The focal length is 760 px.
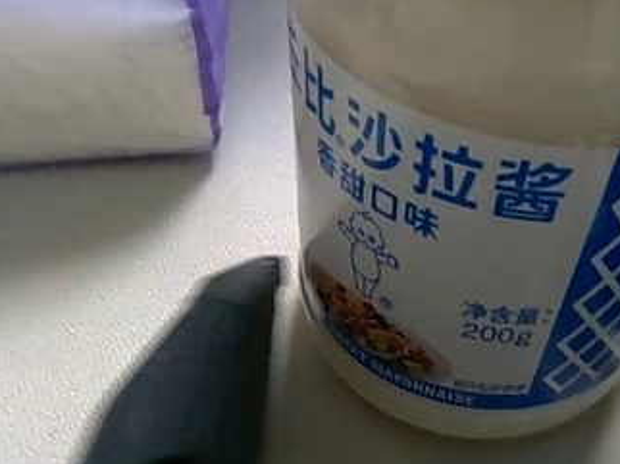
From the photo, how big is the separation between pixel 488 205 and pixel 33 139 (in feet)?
0.32

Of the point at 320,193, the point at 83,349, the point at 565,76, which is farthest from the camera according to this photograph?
the point at 83,349

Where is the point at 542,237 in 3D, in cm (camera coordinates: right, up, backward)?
(2.4, -0.1, -7.6)

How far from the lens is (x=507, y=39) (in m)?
0.06

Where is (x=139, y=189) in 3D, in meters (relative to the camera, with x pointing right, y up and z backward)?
(-0.032, 0.008, -0.151)

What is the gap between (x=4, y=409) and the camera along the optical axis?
0.12 meters

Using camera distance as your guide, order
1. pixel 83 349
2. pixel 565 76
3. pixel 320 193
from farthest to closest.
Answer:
pixel 83 349 > pixel 320 193 > pixel 565 76

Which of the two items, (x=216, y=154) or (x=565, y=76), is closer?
(x=565, y=76)

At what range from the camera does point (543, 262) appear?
78 millimetres

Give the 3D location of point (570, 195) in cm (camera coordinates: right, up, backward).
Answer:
(2.5, 0.4, -7.2)

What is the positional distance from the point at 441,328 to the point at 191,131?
75mm

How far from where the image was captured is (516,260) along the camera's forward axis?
7.9cm

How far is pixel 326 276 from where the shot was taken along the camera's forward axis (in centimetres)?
9.8

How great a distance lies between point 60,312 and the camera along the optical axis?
0.434 ft

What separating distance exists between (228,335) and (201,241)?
57mm

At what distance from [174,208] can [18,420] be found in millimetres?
47

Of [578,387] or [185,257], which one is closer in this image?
[578,387]

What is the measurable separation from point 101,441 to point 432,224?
0.124 ft

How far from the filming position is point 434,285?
85 mm

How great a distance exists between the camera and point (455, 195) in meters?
0.07

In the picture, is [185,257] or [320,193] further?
[185,257]

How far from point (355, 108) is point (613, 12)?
0.086 feet

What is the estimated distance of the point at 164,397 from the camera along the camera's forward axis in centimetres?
7.7
